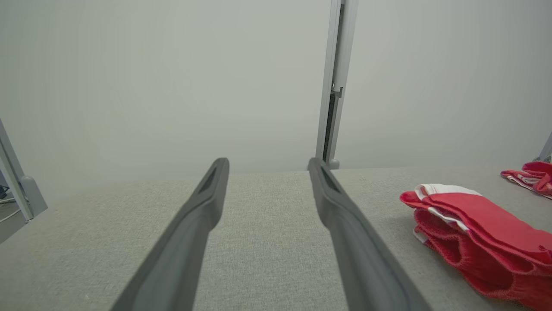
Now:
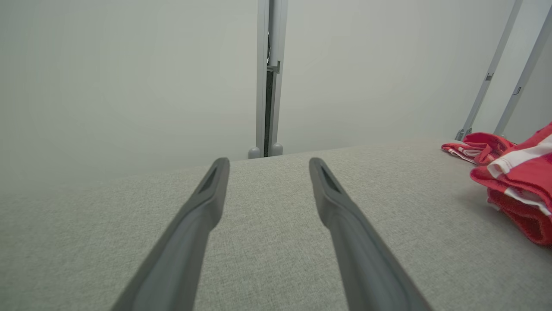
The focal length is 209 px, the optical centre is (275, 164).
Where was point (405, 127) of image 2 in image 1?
[468, 151]
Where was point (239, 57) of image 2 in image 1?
[308, 84]
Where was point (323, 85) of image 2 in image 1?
[381, 108]
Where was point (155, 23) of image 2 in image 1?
[247, 60]
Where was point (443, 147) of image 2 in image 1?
[502, 173]
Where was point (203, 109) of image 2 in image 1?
[274, 126]
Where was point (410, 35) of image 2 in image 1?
[475, 61]
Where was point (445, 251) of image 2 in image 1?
hidden
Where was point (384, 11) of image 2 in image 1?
[447, 40]
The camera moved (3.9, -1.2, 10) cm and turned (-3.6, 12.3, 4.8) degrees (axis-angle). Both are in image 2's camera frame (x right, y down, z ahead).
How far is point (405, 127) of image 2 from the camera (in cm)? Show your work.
Match in image 1: (468, 151)
Lens distortion: too large to triangulate
Depth ~ 93.9 cm
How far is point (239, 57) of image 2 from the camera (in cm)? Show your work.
Match in image 1: (308, 84)
Lens distortion: small
Corrected for the turn = (308, 84) rotated by (3.6, -12.3, -4.8) degrees = (256, 69)
Parallax in x = 256 - 239 = 17 px
Pixels from centre = 256 - 275 = -19 px
Depth = (focal length * move right - pixels from centre * move ahead) / parallax = (209 * 3.9 - (-19) * 10) / 17 = (815.1 - (-190)) / 17 = 1005.1 / 17 = 59.1 cm
